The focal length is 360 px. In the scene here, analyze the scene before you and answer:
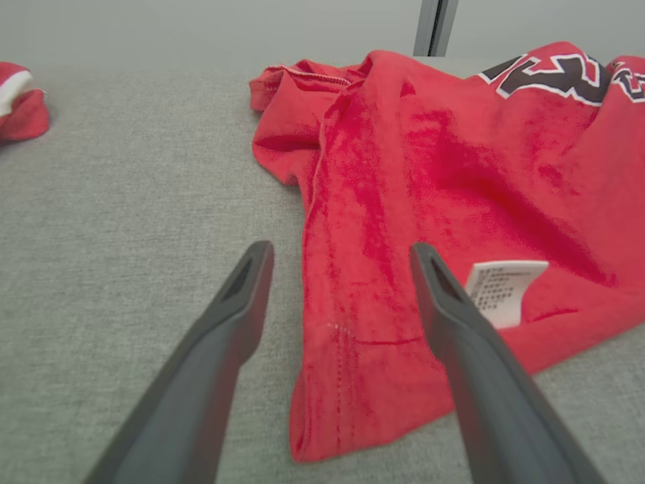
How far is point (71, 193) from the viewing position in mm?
192

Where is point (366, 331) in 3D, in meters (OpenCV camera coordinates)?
(0.016, 0.032, 0.127)

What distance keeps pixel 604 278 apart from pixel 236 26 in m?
0.642

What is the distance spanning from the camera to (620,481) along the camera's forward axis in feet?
0.342

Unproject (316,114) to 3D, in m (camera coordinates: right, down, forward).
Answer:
(-0.003, -0.071, 0.199)

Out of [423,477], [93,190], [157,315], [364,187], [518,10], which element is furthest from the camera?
[518,10]

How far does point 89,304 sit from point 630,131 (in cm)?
27.3

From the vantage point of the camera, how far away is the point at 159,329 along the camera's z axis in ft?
0.460

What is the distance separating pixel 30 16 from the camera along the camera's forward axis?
56.8 cm

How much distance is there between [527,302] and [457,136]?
9.2 centimetres

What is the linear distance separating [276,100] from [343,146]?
4.6 cm

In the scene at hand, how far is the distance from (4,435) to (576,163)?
24.5cm

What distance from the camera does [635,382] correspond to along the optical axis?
122 millimetres

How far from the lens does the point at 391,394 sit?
0.378ft

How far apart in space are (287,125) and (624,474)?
20.2 centimetres

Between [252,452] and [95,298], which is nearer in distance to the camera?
[252,452]

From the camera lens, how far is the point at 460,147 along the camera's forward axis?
176mm

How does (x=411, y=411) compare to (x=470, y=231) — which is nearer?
(x=411, y=411)

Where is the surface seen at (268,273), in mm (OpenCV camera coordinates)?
(-14, 8, 97)

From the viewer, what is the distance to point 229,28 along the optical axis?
59.3 centimetres

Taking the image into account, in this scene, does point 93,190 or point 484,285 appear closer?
point 484,285

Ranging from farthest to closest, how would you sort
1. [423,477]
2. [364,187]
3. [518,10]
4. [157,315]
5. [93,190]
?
[518,10] → [93,190] → [364,187] → [157,315] → [423,477]

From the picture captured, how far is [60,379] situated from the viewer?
13.0 centimetres
